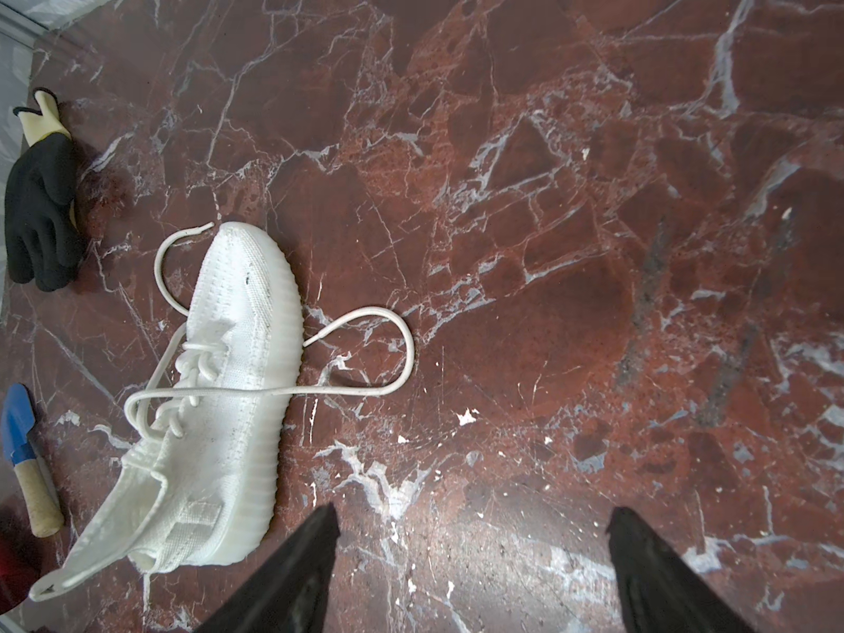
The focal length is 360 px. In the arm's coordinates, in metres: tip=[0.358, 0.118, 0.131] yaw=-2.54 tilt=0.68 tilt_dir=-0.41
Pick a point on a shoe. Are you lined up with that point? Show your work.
Shoe: pixel (187, 508)
Where the gripper would land if lowered vertically: (548, 432)
Offset right in the picture ≈ -0.226 m
Offset up in the picture ≈ -0.052 m
Picture right, in the arm's axes = (cos(yaw), sin(yaw)) = (cos(-2.54), sin(-2.54)) = (-0.824, -0.566)
Picture up, in the arm's axes = (-sin(yaw), cos(yaw)) = (0.566, -0.824)
Move = offset right · picture right + offset up · picture up = -0.226 · (-0.824, -0.566) + (-0.052) · (0.566, -0.824) = (0.157, 0.171) m
Goal = tip + move = (0.358, 0.118) + (0.157, 0.171) = (0.515, 0.289) m
Distance to move = √(0.157² + 0.171²) = 0.232 m
Lined up (within 0.02 m)? 0.232 ≥ 0.02, so no
